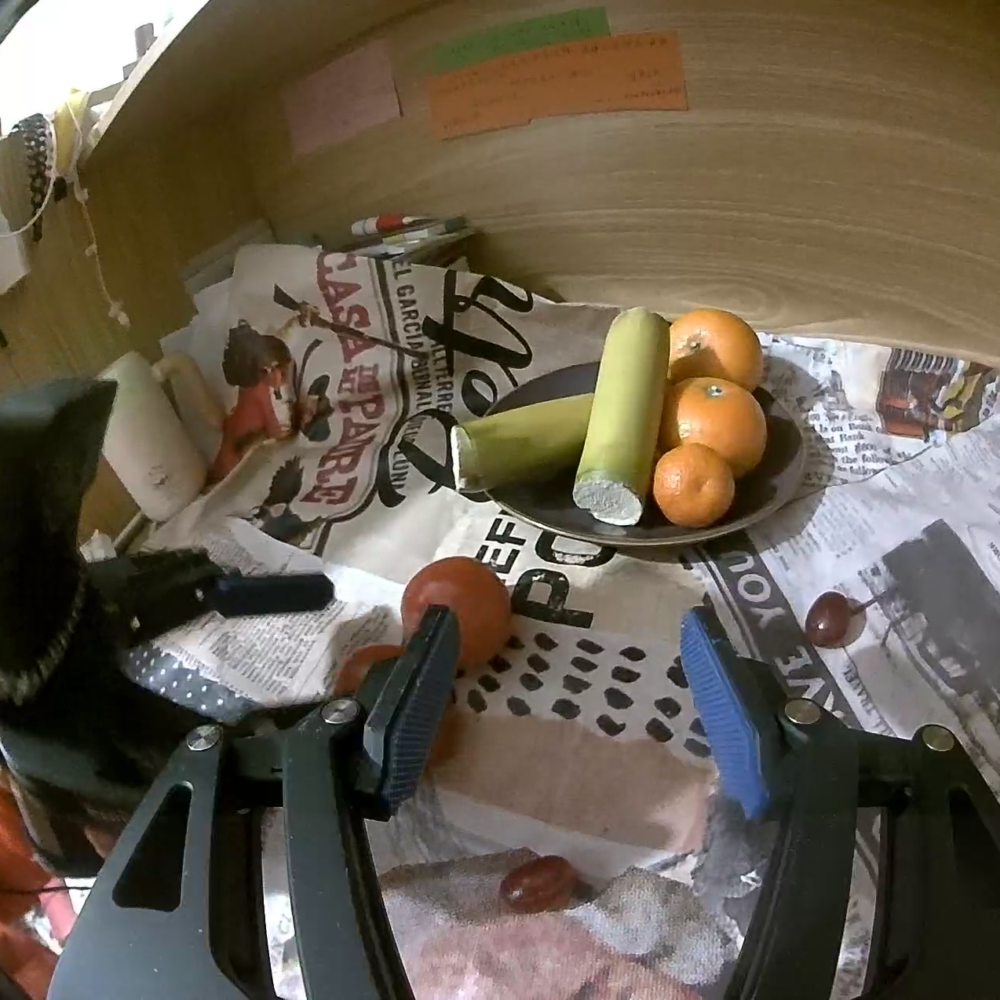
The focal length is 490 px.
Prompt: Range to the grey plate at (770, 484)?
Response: 23.6 cm

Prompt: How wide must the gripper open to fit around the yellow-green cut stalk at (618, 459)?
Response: 3.3 cm

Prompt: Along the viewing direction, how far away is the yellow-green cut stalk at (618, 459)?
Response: 21.3 cm

